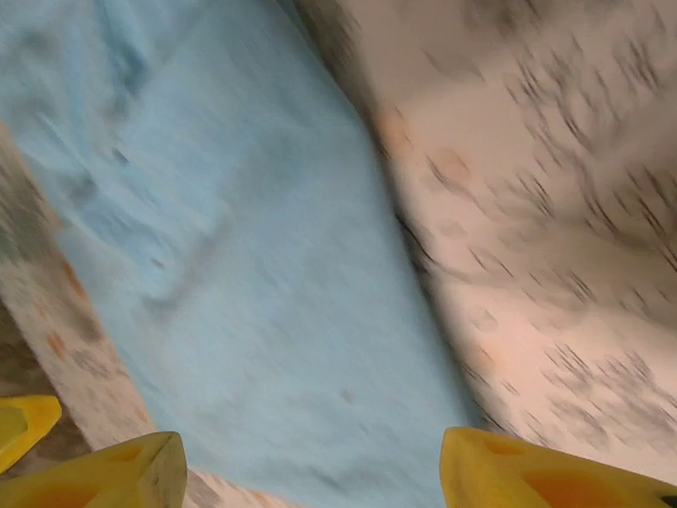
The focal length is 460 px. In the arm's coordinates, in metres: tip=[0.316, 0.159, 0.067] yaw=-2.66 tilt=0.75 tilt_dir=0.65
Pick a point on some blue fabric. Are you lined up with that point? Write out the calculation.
Blue fabric: at (183, 128)
Where the gripper would land if lowered vertically: (445, 323)
Error right in the image ≈ -0.100 m
Error up in the image ≈ 0.041 m
Image right, in the arm's axes = (cos(yaw), sin(yaw)) = (cos(-2.66), sin(-2.66)) = (-0.886, -0.463)
Image up, in the arm's axes = (-sin(yaw), cos(yaw)) = (0.463, -0.886)
Move = error right * image right + error up * image up = -0.100 * (-0.886, -0.463) + 0.041 * (0.463, -0.886) = (0.108, 0.010) m
Target = tip + move = (0.316, 0.159) + (0.108, 0.010) = (0.424, 0.169) m
Length of the move = sqrt(0.108^2 + 0.010^2) = 0.108 m
Lined up (within 0.02 m)? 0.108 >= 0.02, so no
